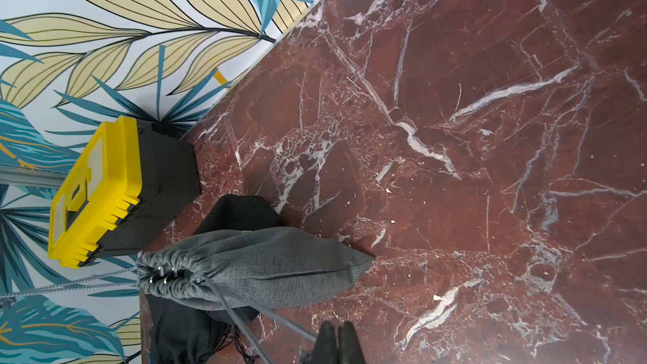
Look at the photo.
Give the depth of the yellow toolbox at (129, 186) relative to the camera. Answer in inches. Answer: It's roughly 19.5 inches from the lens.
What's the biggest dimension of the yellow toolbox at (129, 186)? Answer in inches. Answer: It's 13.9 inches long.
